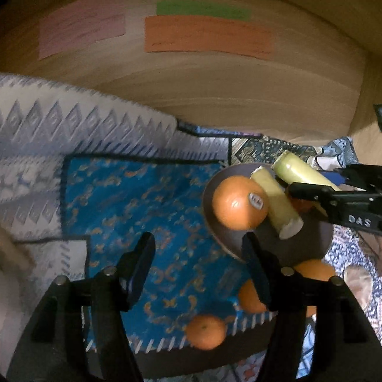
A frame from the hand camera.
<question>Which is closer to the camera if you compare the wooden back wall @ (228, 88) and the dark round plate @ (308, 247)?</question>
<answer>The dark round plate is the nearer one.</answer>
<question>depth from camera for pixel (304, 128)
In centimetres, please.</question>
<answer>32.8 centimetres from the camera.</answer>
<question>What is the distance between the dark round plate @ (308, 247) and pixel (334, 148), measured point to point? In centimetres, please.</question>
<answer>Somewhere around 31.5 centimetres.</answer>
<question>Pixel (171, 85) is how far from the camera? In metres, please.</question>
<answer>Maybe 0.240 metres.</answer>
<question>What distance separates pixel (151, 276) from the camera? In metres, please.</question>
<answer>0.171 metres.</answer>
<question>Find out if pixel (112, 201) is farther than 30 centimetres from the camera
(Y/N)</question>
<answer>N</answer>
